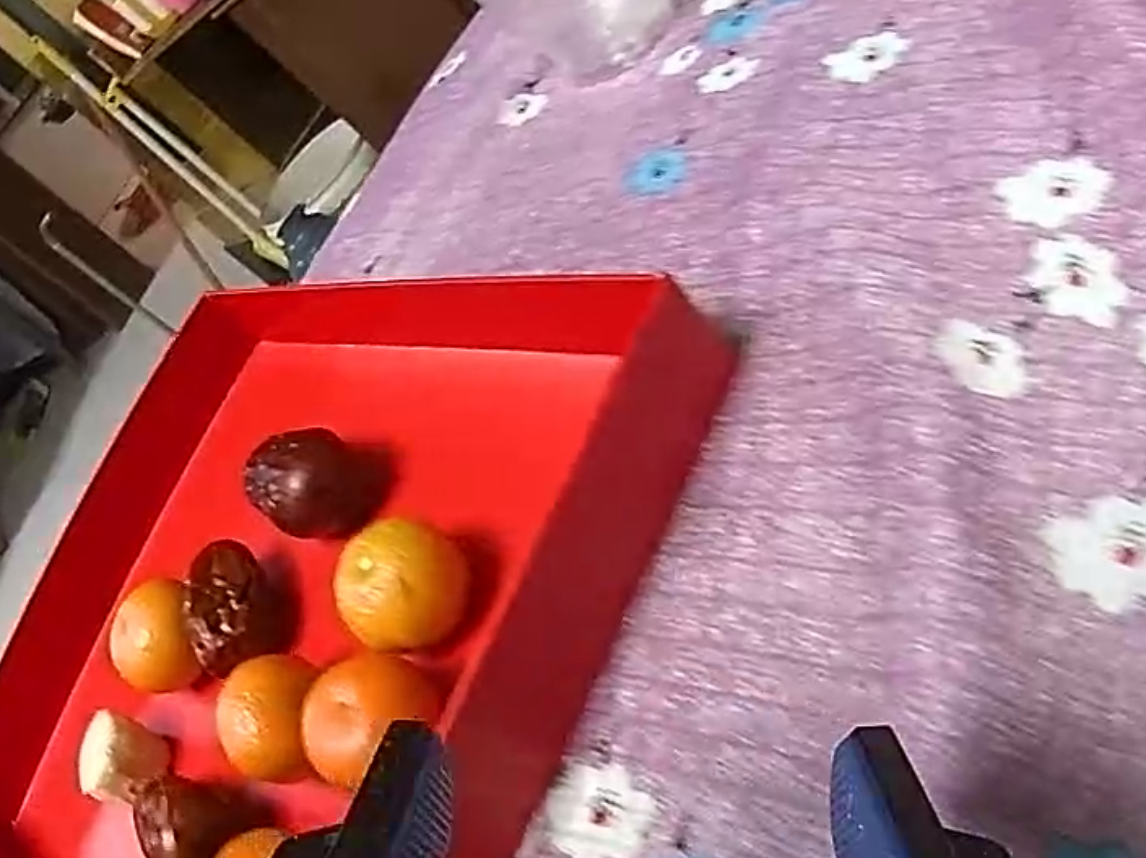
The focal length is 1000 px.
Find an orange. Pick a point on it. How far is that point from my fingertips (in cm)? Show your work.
Where the fingertips would meet: pixel (641, 762), depth ≈ 12.9 cm
Orange: pixel (400, 580), depth ≈ 22.7 cm
Ahead = object depth − fingertip depth = 22.7 − 12.9 = 9.8 cm
Right of the fingertips ≈ -5.5 cm
Down from the fingertips ≈ -1.5 cm
Straight-line distance = √(ahead² + right² + down²) = √(9.8² + (-5.5)² + (-1.5)²) = 11.3 cm
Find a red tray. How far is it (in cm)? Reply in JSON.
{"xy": [535, 411], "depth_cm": 26.9}
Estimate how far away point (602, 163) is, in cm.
33.2
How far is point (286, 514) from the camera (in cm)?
27.5
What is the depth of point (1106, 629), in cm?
15.5
